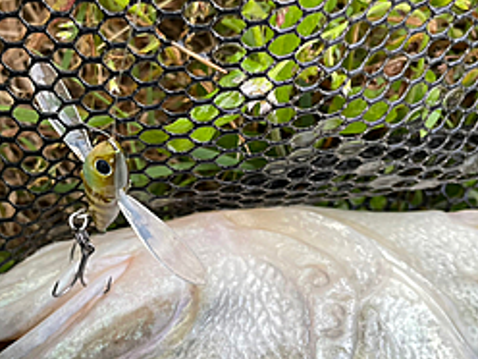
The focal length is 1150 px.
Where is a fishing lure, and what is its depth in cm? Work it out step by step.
Position in the image: (106, 190)
Edge pixels: (31, 68), (189, 282)
Apparent size = √((189 − 31)² + (282 − 68)²) = 266 px
Real size ≈ 6.0 cm
Depth = focal length × real size / apparent size = 1150 × 6.0 / 266 = 25.9 cm
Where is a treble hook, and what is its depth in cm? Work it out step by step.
Position in the image: (83, 251)
Edge pixels: (60, 296), (85, 211)
Apparent size = √((85 − 60)² + (296 − 211)²) = 89 px
Real size ≈ 2.1 cm
Depth = focal length × real size / apparent size = 1150 × 2.1 / 89 = 27.1 cm
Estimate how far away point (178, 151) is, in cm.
30.6
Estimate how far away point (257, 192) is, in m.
0.320
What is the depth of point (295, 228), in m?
0.289
